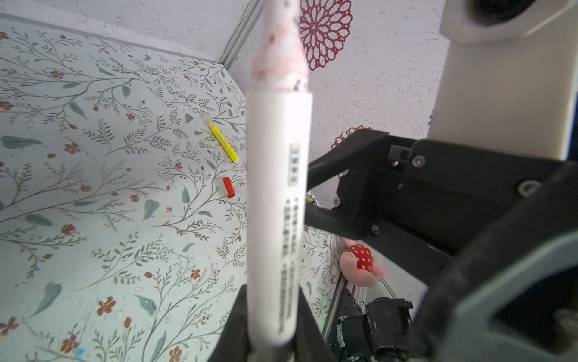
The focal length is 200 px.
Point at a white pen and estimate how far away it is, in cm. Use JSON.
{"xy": [278, 204], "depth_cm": 5.0}
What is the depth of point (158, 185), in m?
0.334
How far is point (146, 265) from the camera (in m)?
0.268
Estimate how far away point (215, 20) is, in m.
0.594
